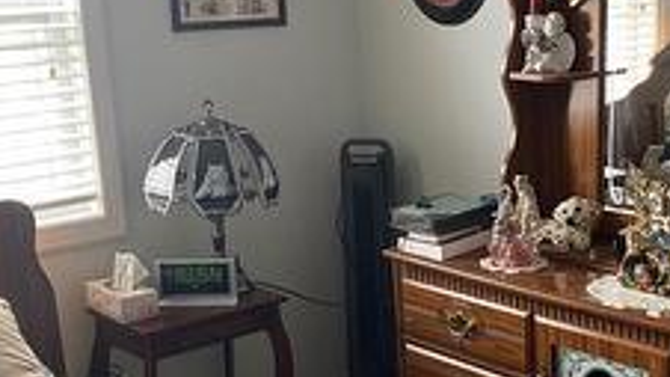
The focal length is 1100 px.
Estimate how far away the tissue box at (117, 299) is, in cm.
308.6
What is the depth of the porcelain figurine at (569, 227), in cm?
296.3
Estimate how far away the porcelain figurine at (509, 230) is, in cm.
293.6
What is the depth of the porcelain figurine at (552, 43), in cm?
293.0
